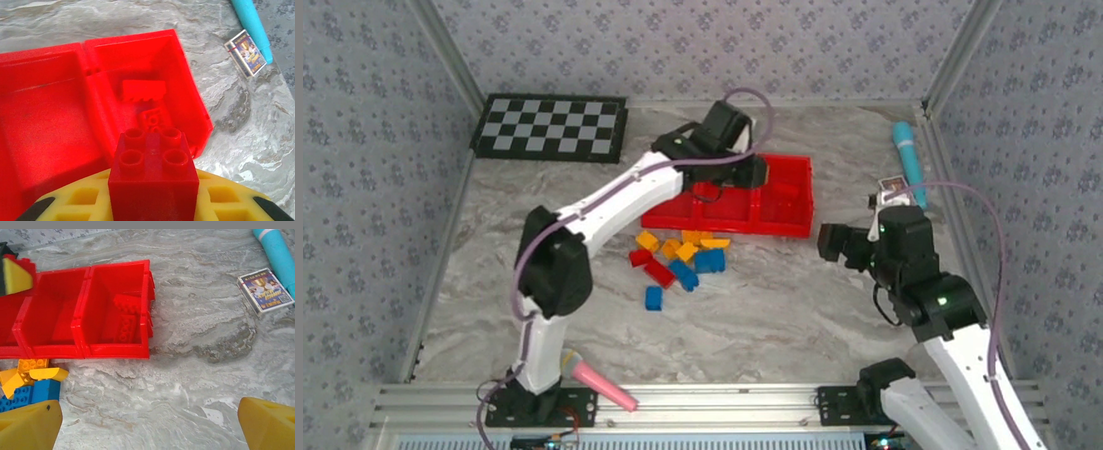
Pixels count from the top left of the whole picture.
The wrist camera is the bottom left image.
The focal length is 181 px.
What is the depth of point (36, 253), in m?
0.55
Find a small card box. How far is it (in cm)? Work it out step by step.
Location: (265, 291)
Opposite edges: (248, 301), (279, 281)
Size in pixels = √((279 - 248)² + (301 - 281)²) = 37 px
True size ≈ 6.5 cm
Distance from the camera = focal length · true size / size in pixels = 181 · 6.5 / 37 = 31.8 cm
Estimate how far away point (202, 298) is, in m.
0.37
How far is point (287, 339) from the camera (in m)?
0.30
